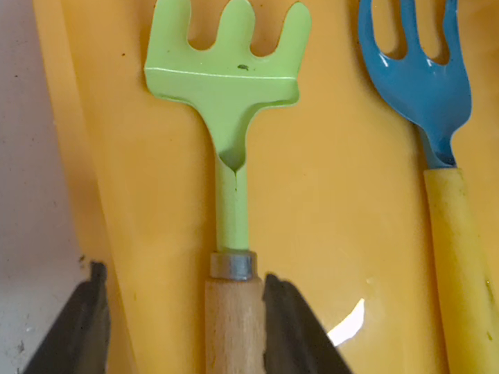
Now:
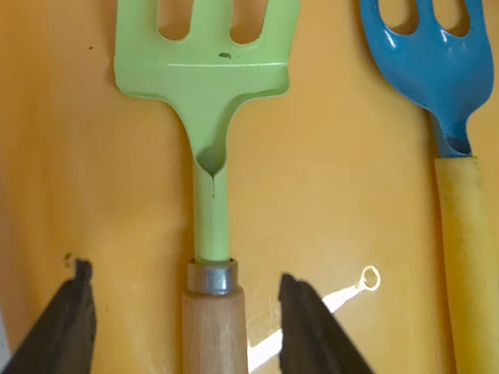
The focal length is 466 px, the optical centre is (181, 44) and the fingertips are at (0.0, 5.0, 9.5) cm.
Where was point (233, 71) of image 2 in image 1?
[250, 82]
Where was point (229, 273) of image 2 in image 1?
[249, 261]
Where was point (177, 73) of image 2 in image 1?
[201, 80]
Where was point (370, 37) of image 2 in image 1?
[367, 60]
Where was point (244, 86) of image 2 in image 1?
[260, 95]
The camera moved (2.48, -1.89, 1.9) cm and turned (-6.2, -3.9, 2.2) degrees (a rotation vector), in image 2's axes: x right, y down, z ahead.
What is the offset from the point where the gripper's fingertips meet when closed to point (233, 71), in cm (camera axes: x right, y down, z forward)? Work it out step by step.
In image 1: (250, 82)
Lens distortion: small
Without the rotation = (250, 82) rotated by (6.2, 3.9, -2.2) degrees = (283, 28)
Parallax in x = 283 − 233 = 50 px
Pixels from centre = 283 − 181 = 102 px
Depth = (focal length × move right − pixels from centre × move ahead) / parallax = (466 × 2.48 − 102 × 1.9) / 50 = (1155.68 − 193.8) / 50 = 961.88 / 50 = 19.2 cm
Right of the camera = (x − centre x) × depth / focal length = (233 − 181) × 19.2 / 466 = 2.1 cm
Down from the camera = (y − centre y) × depth / focal length = (71 − 44) × 19.2 / 466 = 1.1 cm
From the fingertips = (right, down, depth) − fingertips = (2.1, 1.1, 19.2) − (0.0, 5.0, 9.5) = (2.1, -3.9, 9.7) cm
If I closed now, would that point be between the fingertips? no
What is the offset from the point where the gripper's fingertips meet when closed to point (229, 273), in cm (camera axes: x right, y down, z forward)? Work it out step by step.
In image 1: (249, 261)
Lens distortion: small
Without the rotation = (249, 261) rotated by (6.2, 3.9, -2.2) degrees = (285, 201)
Parallax in y = 201 − 273 = -72 px
Pixels from centre = 201 − 44 = 157 px
Depth = (focal length × move down − pixels from centre × move ahead) / parallax = (466 × (-1.89) − 157 × 1.9) / (-72) = (-880.74 − 298.3) / (-72) = -1179.04 / (-72) = 16.4 cm
Right of the camera ≈ 1.7 cm
Down from the camera ≈ 7.5 cm
From the fingertips = (right, down, depth) − fingertips = (1.7, 7.5, 16.4) − (0.0, 5.0, 9.5) = (1.7, 2.5, 6.9) cm
If I closed now, would that point be between the fingertips? no
